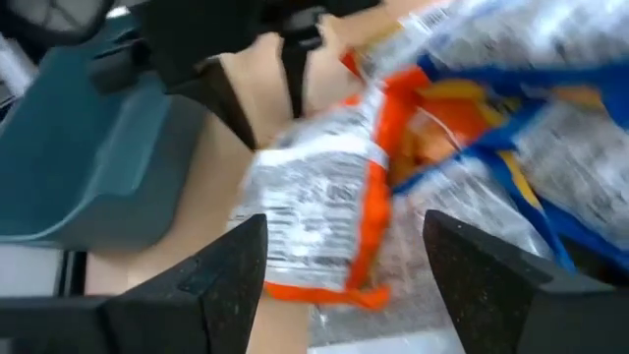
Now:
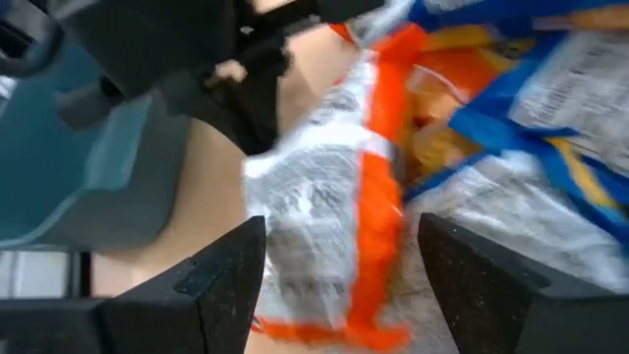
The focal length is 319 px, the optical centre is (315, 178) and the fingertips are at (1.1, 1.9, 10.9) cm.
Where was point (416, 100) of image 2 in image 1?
[415, 139]
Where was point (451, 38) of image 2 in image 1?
[451, 90]
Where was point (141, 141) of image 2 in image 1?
[157, 139]
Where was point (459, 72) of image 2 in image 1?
[456, 119]
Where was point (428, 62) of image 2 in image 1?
[429, 107]
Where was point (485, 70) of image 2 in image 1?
[480, 120]
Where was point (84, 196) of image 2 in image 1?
[96, 199]
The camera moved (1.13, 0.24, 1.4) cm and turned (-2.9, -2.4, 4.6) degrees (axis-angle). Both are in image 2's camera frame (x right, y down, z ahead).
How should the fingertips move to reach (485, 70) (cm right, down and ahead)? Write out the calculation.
Match in image 1: (480, 120)
Lens distortion: small, but the point shifts too little to triangulate reliably
Depth by eye ≈ 13.5 cm
Right of the camera = (x − centre x) × depth / focal length = (485 − 315) × 13.5 / 319 = 7.2 cm
Down from the camera = (y − centre y) × depth / focal length = (70 − 178) × 13.5 / 319 = -4.6 cm
From the fingertips = (right, down, depth) − fingertips = (7.2, -4.6, 13.5) − (1.1, 1.9, 10.9) = (6.1, -6.5, 2.6) cm
Is that point where the fingertips would close? no
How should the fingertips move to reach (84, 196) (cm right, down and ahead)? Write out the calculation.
Match in image 1: (96, 199)
Lens distortion: small
Without the rotation = (96, 199) rotated by (2.9, 2.4, -4.6) degrees = (117, 199)
Shift in x = 117 − 84 = 33 px
Pixels from centre = 117 − 315 = -198 px
Depth = (focal length × move right − pixels from centre × move ahead) / shift = (319 × 1.13 − (-198) × 1.4) / 33 = (360.47 − (-277.2)) / 33 = 637.67 / 33 = 19.3 cm
Right of the camera ≈ -14.2 cm
Down from the camera ≈ 1.1 cm
From the fingertips = (right, down, depth) − fingertips = (-14.2, 1.1, 19.3) − (1.1, 1.9, 10.9) = (-15.3, -0.8, 8.4) cm
Is that point where the fingertips would close? no
